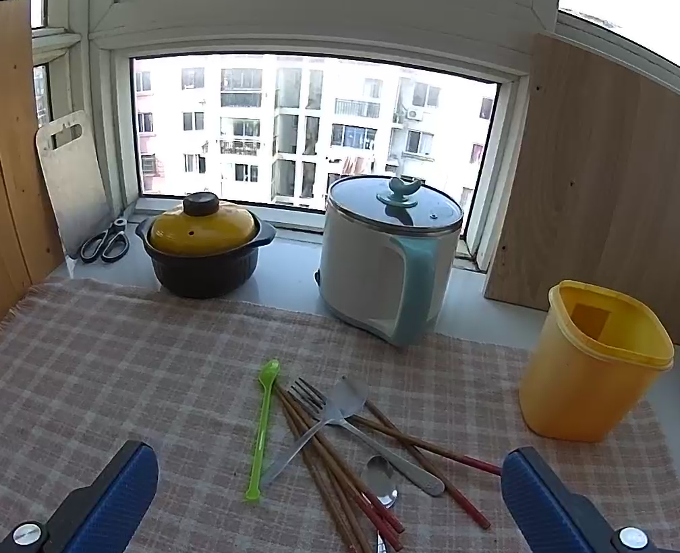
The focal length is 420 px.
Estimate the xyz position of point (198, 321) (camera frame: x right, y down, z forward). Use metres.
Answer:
(-0.175, 0.053, 0.495)

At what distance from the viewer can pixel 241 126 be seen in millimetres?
683

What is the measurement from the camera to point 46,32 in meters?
0.460

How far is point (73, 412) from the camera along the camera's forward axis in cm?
35.0

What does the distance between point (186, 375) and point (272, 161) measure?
42.9 cm

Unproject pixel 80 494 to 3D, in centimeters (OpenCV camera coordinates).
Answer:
(-5.8, 4.7, 7.0)

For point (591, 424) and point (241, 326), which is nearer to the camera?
point (591, 424)

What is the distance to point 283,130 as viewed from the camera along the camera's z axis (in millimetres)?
679

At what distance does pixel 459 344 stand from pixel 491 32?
0.440 meters

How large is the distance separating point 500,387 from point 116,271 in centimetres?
56.8

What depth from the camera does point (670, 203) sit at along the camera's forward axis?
0.502 m

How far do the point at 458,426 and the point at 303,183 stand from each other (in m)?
0.493

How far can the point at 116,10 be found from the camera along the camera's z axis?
0.516 meters

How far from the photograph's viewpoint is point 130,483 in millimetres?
82

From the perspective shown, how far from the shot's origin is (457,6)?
0.479 metres

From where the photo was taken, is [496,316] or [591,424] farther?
[496,316]

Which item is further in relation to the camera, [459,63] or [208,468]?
[459,63]

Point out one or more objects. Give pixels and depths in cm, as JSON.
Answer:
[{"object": "metal spatula", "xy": [345, 397], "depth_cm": 41.8}, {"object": "checked cloth", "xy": [67, 389], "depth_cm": 37.3}, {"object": "green plastic spoon", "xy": [261, 430], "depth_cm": 36.2}, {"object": "empty yellow container", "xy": [590, 362], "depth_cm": 32.3}, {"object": "yellow lid", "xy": [203, 250], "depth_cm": 49.6}, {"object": "white kettle-like cooker", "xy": [387, 258], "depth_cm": 44.7}]
